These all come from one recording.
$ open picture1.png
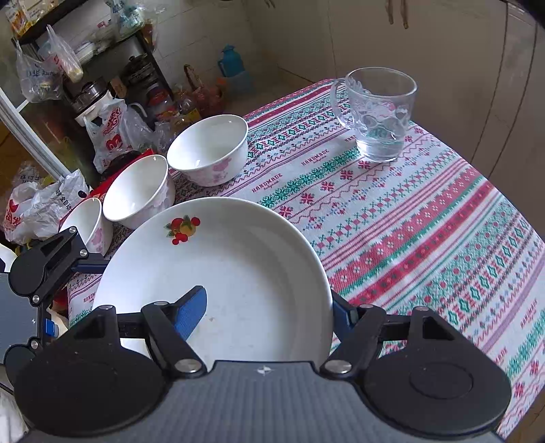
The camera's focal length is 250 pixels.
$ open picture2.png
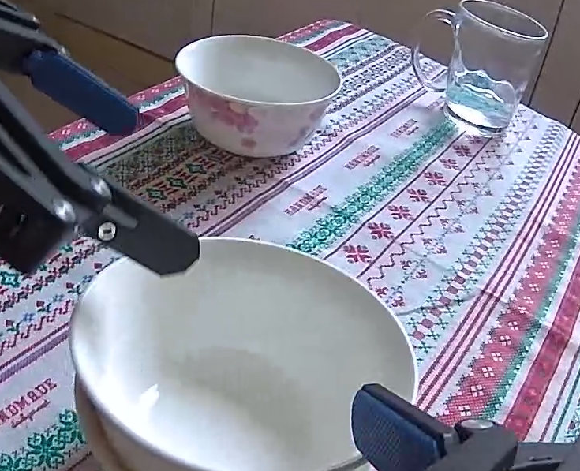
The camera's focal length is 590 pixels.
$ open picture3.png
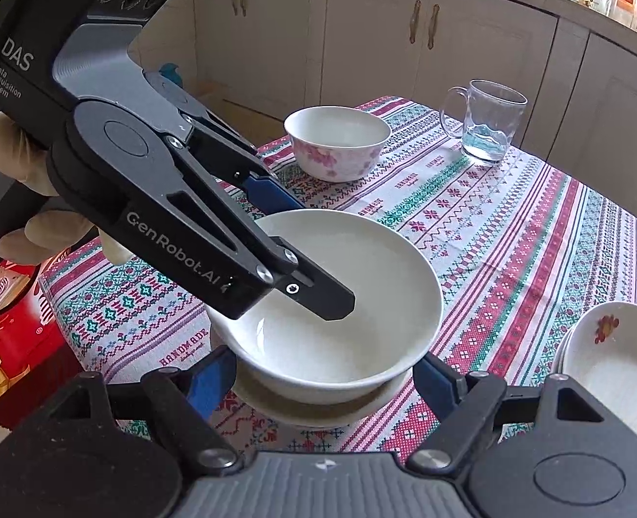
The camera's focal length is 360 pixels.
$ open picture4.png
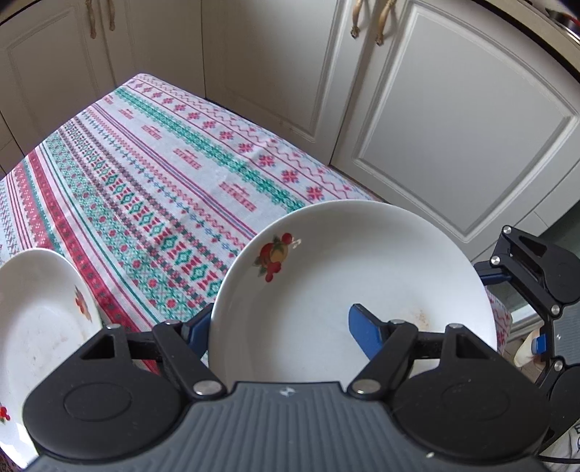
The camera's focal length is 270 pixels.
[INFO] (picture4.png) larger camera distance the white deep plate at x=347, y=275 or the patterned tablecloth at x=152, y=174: the patterned tablecloth
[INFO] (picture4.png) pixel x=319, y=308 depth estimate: 0.156 m
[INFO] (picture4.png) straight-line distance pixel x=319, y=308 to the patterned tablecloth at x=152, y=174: 0.194 m
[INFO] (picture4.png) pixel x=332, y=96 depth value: 0.667 m
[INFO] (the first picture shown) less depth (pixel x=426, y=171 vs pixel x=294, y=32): pixel x=426, y=171
